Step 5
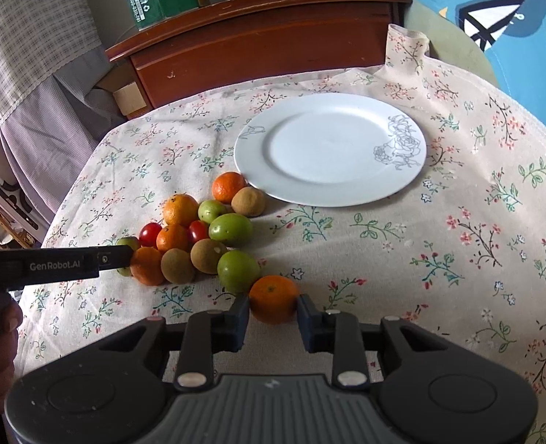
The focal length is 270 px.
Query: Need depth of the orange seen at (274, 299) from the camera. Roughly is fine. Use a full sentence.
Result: From the viewpoint of this photo, the orange seen at (274, 299) is 14 cm away.
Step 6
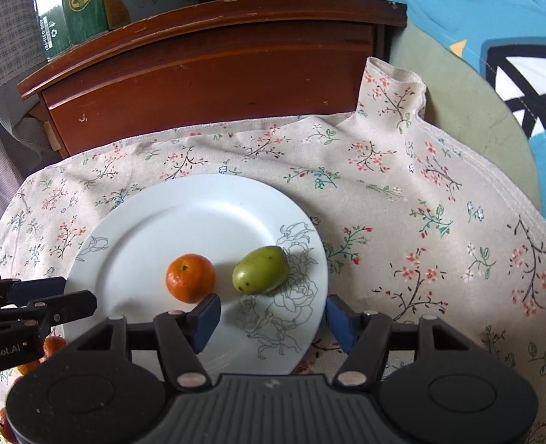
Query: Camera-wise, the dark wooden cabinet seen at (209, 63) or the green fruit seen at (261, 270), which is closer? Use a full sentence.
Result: Checking the dark wooden cabinet seen at (209, 63) against the green fruit seen at (261, 270), the one with less depth is the green fruit.
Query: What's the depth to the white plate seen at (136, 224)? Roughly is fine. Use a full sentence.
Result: The white plate seen at (136, 224) sits 22 cm from the camera.
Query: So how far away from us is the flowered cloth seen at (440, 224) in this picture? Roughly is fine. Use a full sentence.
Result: The estimated depth of the flowered cloth seen at (440, 224) from the camera is 20 cm.
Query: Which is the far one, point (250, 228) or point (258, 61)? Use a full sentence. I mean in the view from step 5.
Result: Comparing point (258, 61) and point (250, 228), the more distant object is point (258, 61).
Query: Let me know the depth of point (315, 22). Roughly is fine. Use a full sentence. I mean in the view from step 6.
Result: Point (315, 22) appears at a camera distance of 22 cm.
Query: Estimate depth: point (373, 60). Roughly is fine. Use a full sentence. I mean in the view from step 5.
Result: Point (373, 60) is at a depth of 37 cm.
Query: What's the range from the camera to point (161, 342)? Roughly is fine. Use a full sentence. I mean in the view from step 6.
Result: The distance between the lens and point (161, 342) is 7 cm.
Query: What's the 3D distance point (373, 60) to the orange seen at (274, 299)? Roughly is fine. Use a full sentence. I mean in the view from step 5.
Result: The estimated distance from the orange seen at (274, 299) to point (373, 60) is 42 cm.
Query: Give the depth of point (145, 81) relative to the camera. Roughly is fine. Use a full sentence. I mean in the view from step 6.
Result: The picture puts point (145, 81) at a depth of 26 cm.
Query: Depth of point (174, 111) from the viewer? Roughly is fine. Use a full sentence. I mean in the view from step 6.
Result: Along the camera's viewing axis, point (174, 111) is 30 cm out.
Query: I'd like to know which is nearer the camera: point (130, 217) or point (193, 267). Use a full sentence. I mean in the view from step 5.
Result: The nearer to the camera, of point (130, 217) and point (193, 267), is point (193, 267).
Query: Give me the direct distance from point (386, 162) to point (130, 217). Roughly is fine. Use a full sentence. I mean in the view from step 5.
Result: distance from point (386, 162) to point (130, 217) is roughly 28 cm
